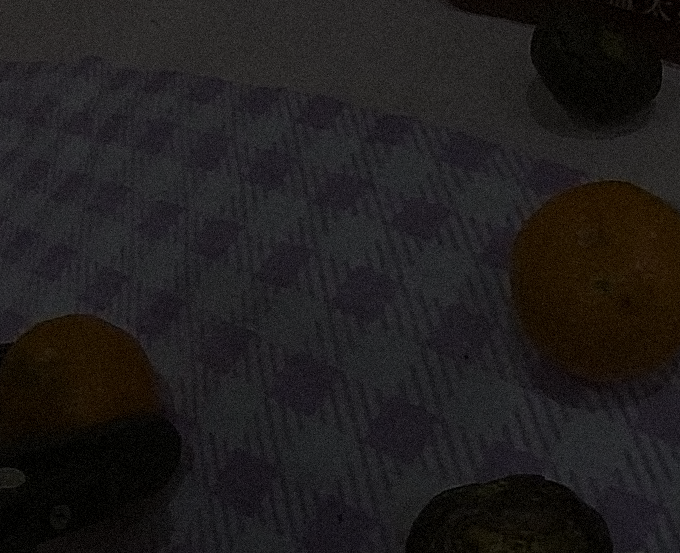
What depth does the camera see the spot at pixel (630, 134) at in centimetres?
17.1 centimetres

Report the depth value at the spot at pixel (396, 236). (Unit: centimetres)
16.7 centimetres

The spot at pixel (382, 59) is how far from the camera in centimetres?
21.3 centimetres

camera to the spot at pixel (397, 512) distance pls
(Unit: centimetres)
12.8 centimetres

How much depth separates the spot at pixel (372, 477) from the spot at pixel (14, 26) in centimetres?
19.8 centimetres

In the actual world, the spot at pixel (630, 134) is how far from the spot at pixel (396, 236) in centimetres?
7.4 centimetres

